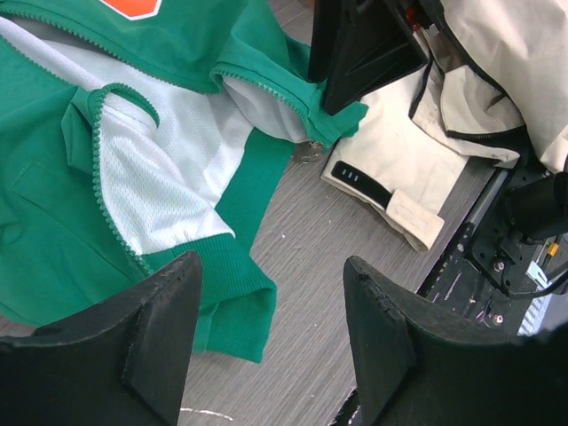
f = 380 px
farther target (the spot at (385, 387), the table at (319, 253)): the table at (319, 253)
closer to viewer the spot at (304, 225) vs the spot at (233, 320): the spot at (233, 320)
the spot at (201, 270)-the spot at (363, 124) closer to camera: the spot at (201, 270)
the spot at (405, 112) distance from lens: 42 centimeters
